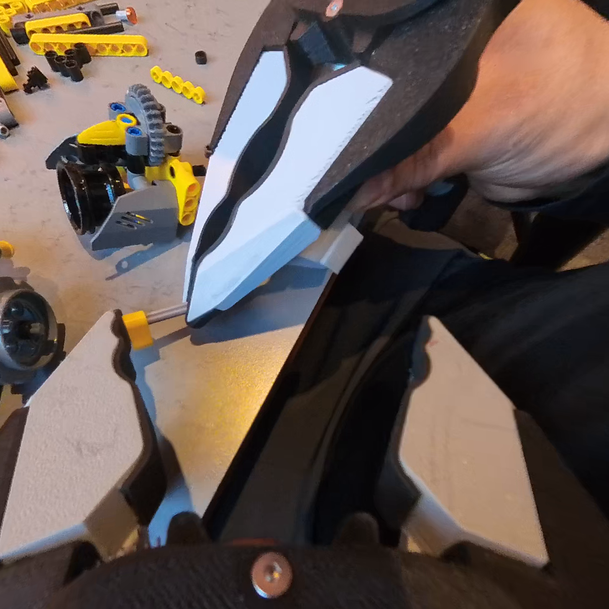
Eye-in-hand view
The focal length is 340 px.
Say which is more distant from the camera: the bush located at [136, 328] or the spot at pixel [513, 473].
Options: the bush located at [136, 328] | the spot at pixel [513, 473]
the bush located at [136, 328]
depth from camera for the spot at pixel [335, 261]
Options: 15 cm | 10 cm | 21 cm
15 cm
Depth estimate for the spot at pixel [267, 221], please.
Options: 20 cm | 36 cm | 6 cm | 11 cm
11 cm
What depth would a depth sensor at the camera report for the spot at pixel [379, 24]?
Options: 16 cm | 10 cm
10 cm
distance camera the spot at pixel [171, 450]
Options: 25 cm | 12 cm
12 cm
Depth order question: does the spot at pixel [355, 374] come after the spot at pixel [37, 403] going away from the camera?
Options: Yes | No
Yes
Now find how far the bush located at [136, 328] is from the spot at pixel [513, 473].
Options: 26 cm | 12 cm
12 cm
